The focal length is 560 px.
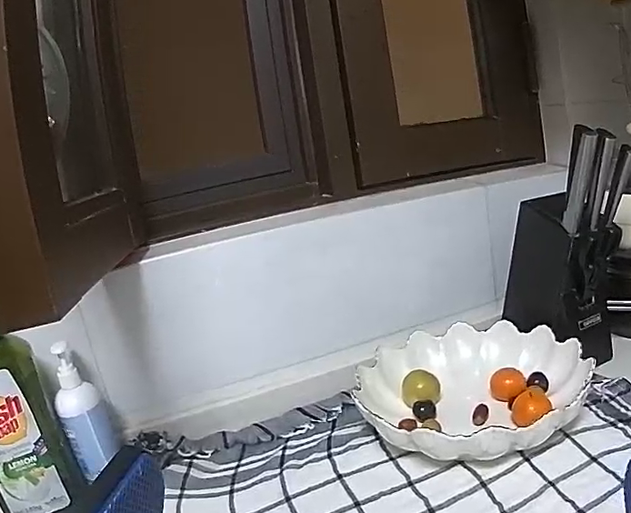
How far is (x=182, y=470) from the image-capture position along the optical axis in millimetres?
622

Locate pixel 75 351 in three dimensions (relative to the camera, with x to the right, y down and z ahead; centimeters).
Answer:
(-30.4, 11.4, 65.3)

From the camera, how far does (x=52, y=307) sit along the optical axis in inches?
14.88

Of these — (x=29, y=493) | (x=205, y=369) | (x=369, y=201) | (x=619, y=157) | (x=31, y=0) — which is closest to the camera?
(x=31, y=0)

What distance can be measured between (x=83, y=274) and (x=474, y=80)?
0.697 metres

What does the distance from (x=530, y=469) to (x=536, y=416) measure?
2.68 inches

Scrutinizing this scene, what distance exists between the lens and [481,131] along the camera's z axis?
0.867 meters

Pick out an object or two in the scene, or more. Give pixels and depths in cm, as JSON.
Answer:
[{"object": "pale pump bottle", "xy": [83, 415], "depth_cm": 59.3}]

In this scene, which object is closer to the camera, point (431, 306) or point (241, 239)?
point (241, 239)

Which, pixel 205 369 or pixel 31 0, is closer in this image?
pixel 31 0

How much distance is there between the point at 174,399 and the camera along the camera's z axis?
2.314 feet

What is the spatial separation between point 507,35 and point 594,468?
0.701m

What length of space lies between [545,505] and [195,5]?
31.55 inches

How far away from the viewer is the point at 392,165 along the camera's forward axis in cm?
82.4

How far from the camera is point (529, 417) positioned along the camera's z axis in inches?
22.14

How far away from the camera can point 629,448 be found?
496 mm

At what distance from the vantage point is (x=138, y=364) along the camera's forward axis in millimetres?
684

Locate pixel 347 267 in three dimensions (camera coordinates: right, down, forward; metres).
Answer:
(0.043, 0.015, 0.756)
